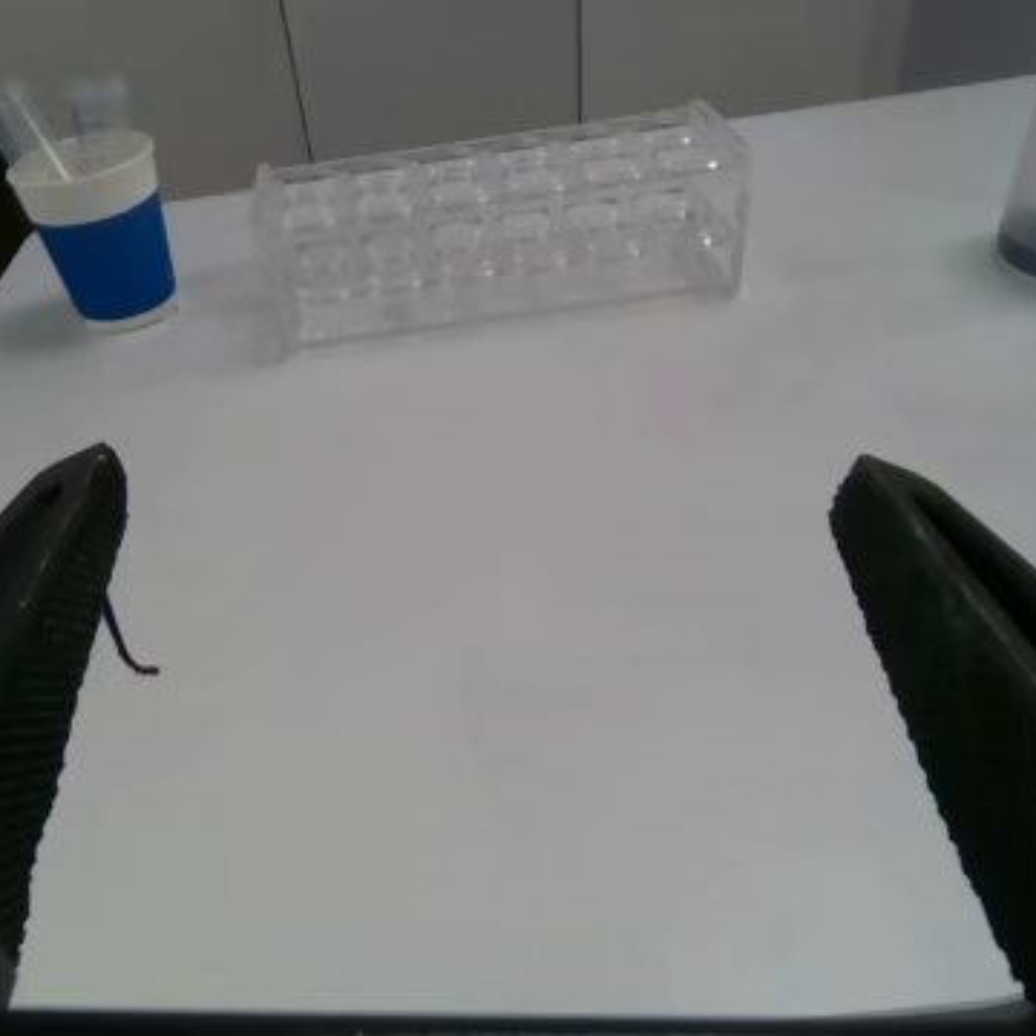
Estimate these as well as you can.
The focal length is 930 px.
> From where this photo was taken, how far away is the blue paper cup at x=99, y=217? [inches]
18.9
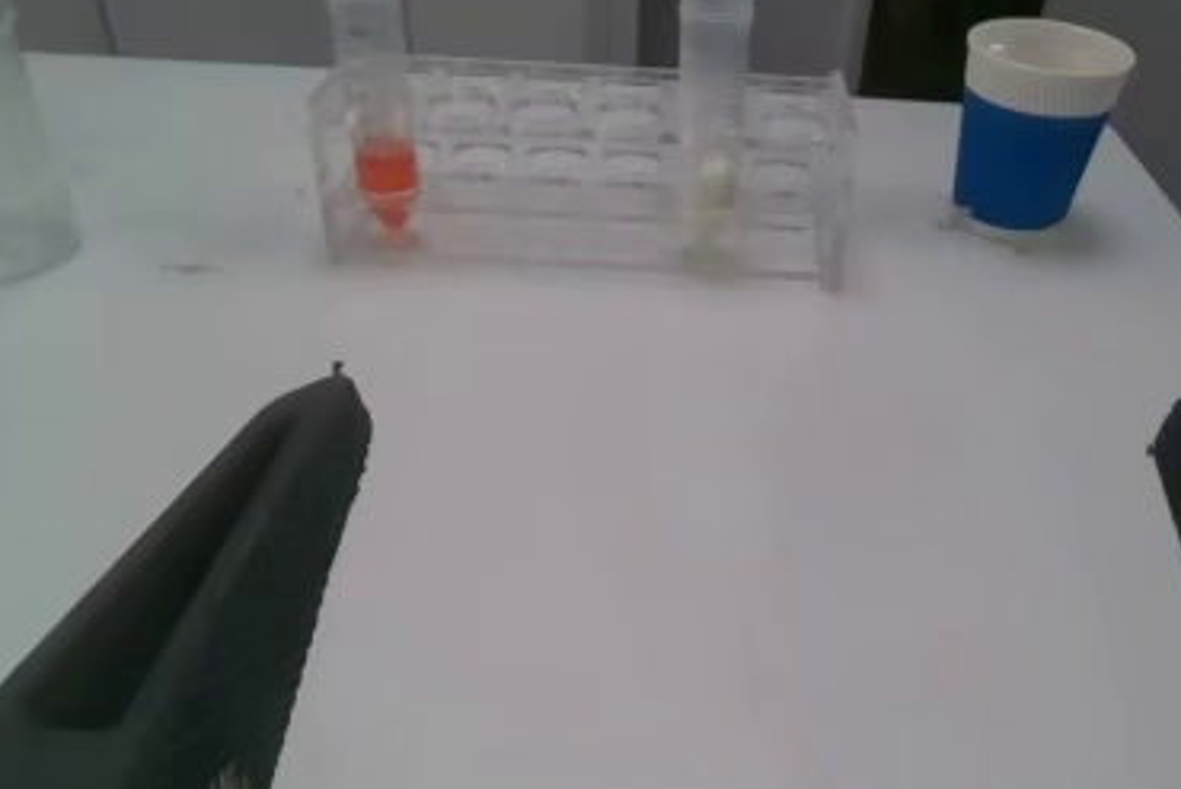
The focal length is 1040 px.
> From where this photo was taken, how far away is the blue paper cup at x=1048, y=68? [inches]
20.2
